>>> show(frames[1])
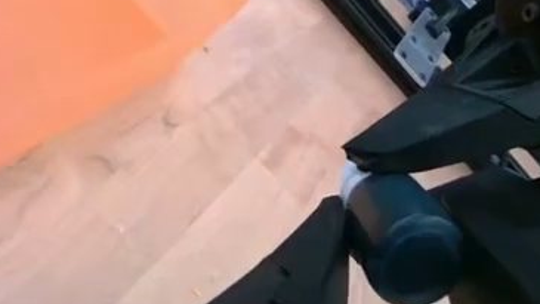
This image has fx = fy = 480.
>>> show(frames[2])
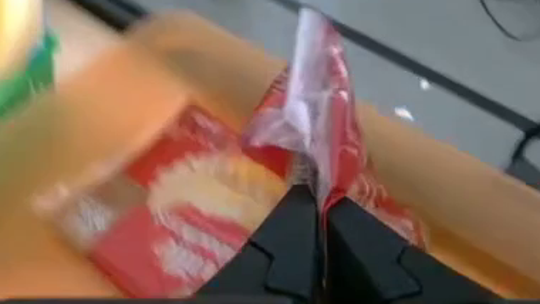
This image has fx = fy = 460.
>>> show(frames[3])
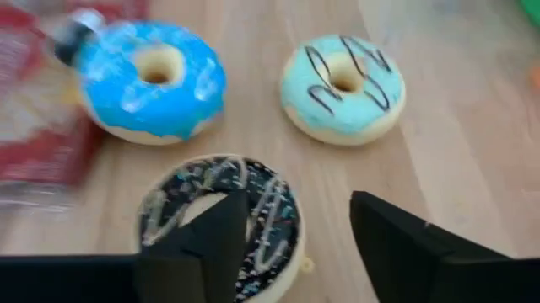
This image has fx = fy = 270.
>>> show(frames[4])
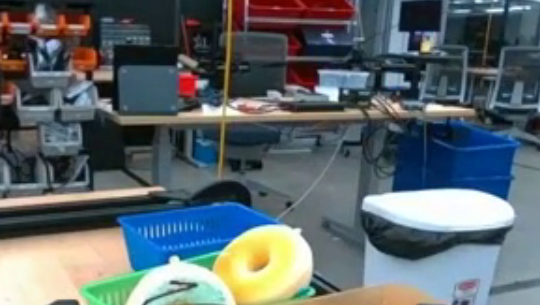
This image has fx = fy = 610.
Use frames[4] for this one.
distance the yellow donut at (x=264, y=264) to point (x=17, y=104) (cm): 194.9
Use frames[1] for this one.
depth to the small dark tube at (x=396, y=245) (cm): 8.1
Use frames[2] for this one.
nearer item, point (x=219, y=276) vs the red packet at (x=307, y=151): point (x=219, y=276)
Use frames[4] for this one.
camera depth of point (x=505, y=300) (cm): 275.7
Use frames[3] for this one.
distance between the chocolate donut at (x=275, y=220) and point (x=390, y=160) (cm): 9.6
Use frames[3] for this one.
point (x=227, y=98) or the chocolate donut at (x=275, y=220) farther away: point (x=227, y=98)
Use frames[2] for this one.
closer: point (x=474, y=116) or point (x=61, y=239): point (x=61, y=239)
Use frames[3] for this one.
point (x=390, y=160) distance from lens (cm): 18.0
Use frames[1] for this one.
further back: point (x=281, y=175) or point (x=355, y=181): point (x=281, y=175)
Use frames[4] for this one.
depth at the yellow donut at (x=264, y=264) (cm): 48.1
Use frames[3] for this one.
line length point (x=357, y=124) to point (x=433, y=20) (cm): 17.4
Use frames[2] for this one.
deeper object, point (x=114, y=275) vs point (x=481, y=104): point (x=481, y=104)
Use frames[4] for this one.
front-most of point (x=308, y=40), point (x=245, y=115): point (x=245, y=115)
